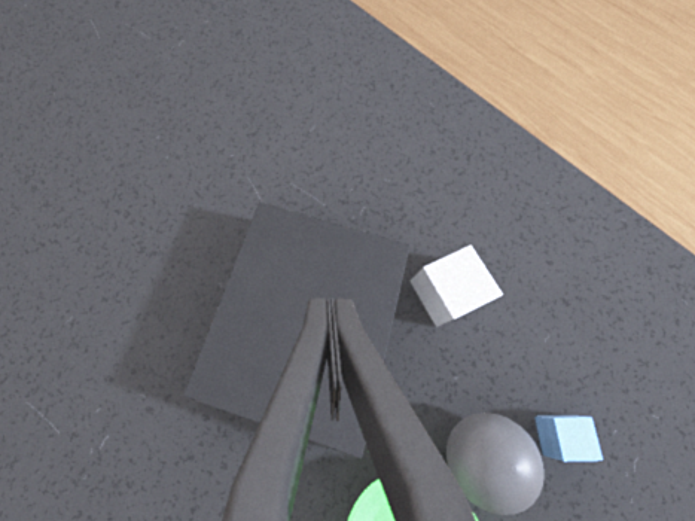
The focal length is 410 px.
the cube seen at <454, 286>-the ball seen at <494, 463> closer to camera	The ball
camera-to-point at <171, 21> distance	18.8 inches
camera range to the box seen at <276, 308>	13.3 inches
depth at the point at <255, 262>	13.7 inches
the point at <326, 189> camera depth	17.0 inches
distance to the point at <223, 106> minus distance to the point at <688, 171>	-42.2 inches
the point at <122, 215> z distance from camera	15.7 inches
